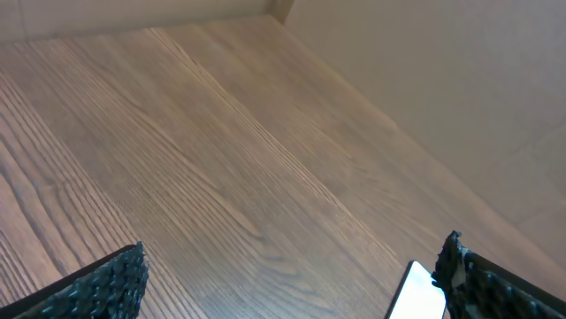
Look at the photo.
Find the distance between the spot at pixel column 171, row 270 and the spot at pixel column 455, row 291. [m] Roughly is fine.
approximately 0.31 m

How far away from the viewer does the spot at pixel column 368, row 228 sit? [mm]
approximately 493 mm

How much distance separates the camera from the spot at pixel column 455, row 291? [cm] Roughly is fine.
approximately 9 cm

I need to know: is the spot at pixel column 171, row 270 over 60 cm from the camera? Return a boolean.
false

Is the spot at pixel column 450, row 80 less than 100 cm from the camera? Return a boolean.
true

